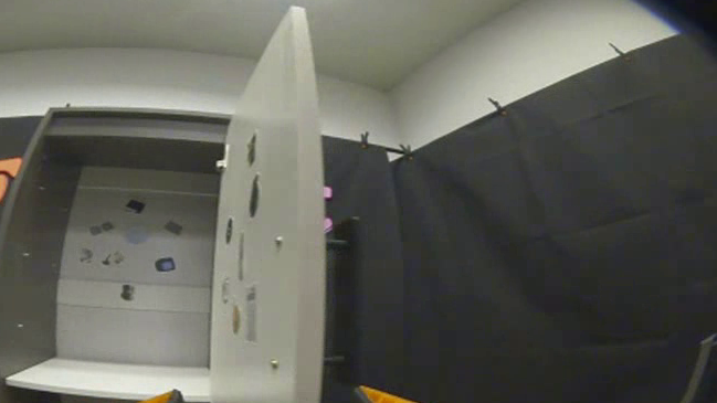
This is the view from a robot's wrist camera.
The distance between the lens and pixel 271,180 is two hundred fifty millimetres.
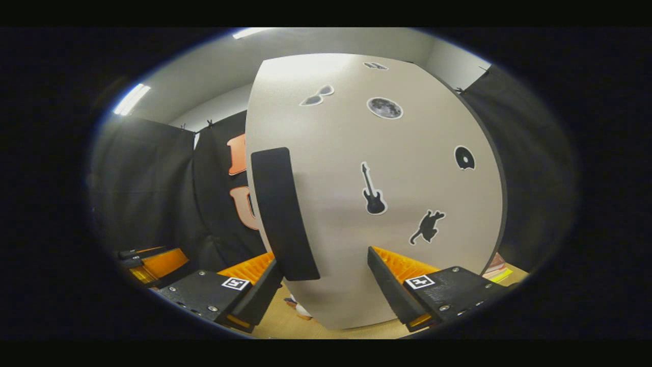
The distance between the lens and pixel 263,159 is one hundred eleven millimetres.
